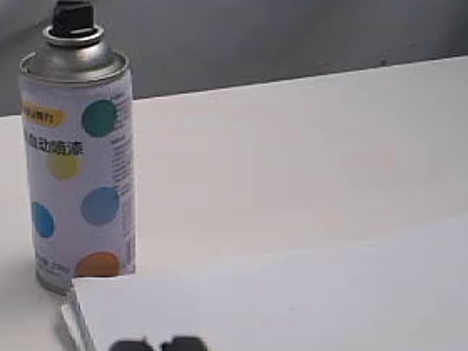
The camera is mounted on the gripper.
how big is the spray can lengthwise
5.9 inches.
the depth at the spray can?
16.2 inches.
Estimate the spray can's real width, not how big it looks in the image.
2.2 inches.
